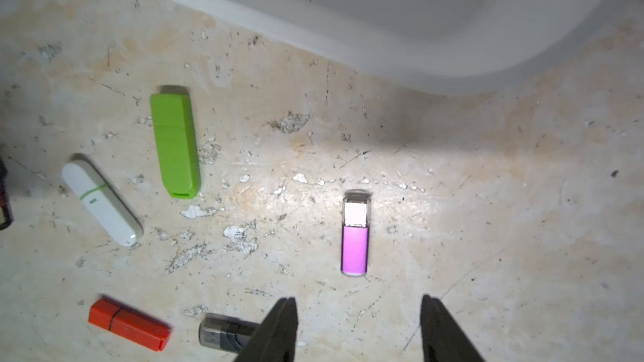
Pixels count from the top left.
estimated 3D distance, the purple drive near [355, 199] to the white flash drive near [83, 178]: 0.167 m
